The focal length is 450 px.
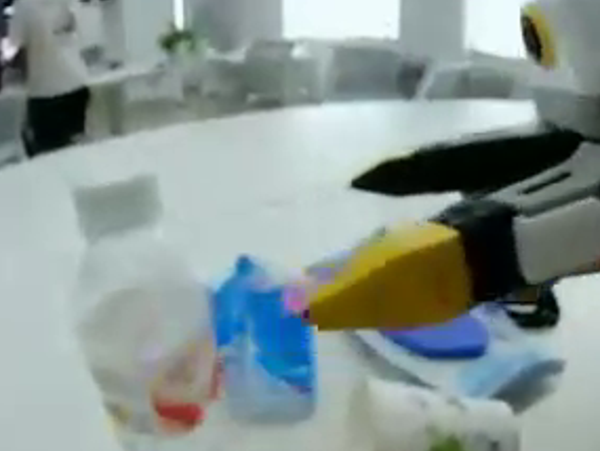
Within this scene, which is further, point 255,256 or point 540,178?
point 255,256

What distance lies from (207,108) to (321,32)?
1554 mm

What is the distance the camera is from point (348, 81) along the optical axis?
251.3 centimetres

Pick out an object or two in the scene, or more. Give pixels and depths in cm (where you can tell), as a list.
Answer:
- blue packet (264, 340): 31.2 cm
- paper cup (430, 447): 17.6 cm
- clear plastic bottle (150, 340)

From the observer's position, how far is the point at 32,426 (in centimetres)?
24.3

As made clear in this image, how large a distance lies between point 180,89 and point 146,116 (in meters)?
0.30

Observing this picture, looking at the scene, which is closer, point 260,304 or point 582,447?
point 582,447

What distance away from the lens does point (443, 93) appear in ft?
5.16

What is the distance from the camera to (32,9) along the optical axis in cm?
198.5

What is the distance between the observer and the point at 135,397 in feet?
0.54

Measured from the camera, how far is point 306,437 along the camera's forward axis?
24.6 cm

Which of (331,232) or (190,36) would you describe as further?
(190,36)

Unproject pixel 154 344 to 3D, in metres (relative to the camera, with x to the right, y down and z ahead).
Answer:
(-0.056, 0.044, 0.160)

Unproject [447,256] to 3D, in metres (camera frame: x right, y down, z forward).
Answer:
(0.041, 0.008, 0.121)

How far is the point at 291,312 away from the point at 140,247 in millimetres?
203

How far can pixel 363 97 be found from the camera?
2590 millimetres

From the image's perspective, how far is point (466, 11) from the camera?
2584 mm

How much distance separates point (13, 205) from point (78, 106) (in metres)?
2.09
